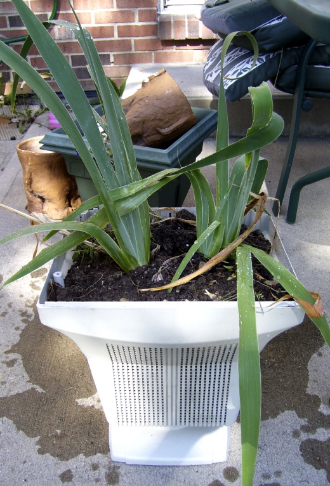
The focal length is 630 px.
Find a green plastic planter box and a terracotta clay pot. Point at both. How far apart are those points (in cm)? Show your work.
Green plastic planter box: at (144, 159), depth ≈ 133.6 cm
Terracotta clay pot: at (47, 181), depth ≈ 159.4 cm
Offset across the image ≈ 25.4 cm
Depth offset = 159.4 − 133.6 = 25.8 cm
Total distance = √(offset across the image² + depth offset²) = √(25.4² + 25.8²) = 36.2 cm
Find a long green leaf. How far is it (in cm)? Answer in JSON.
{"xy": [117, 143], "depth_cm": 93.4}
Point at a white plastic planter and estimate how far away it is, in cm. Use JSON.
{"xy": [166, 368], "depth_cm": 98.0}
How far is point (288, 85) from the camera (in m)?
1.509
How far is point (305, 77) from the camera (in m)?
1.481
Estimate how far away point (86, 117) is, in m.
0.876
